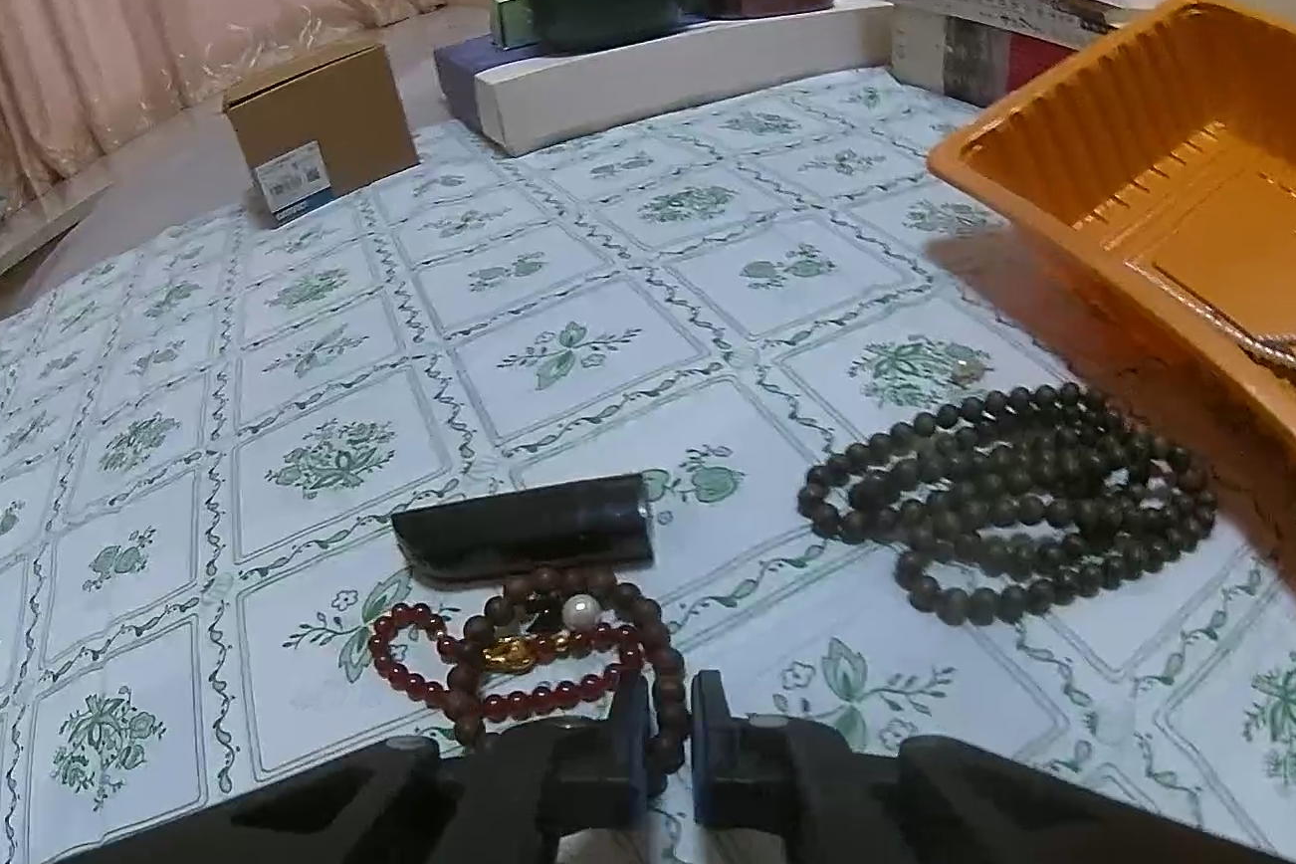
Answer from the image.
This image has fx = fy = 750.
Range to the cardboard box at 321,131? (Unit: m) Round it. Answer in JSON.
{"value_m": 0.44}
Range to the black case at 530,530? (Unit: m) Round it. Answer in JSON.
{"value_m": 0.20}
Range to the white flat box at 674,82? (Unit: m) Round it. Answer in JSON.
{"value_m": 0.48}
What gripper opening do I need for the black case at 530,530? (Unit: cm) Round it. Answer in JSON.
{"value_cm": 2}
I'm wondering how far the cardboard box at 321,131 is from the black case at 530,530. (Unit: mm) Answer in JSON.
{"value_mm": 425}
